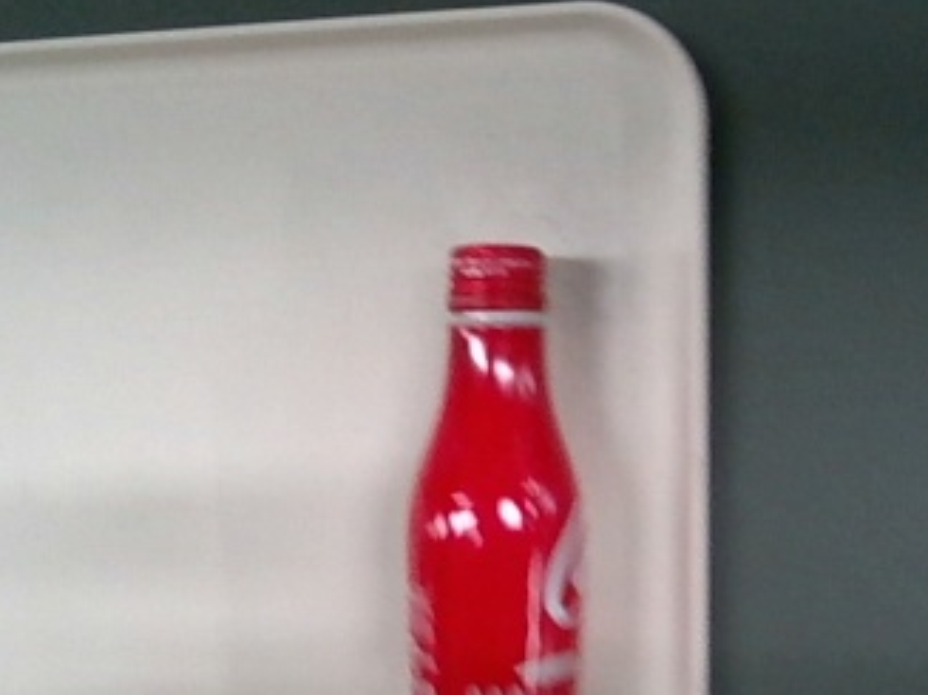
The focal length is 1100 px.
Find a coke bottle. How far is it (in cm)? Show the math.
Position in the image: (498, 602)
Endpoints: (410, 580), (580, 580)
Apparent span = 580 − 410 = 170 px
Real span ≈ 5.1 cm
Distance = focal length × real span ÷ apparent span = 1100 × 5.1 ÷ 170 = 33.0 cm
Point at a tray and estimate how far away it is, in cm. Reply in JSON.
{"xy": [32, 418], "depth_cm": 37.4}
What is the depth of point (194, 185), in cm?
35.5
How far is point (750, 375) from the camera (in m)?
0.34
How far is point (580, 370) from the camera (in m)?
0.34
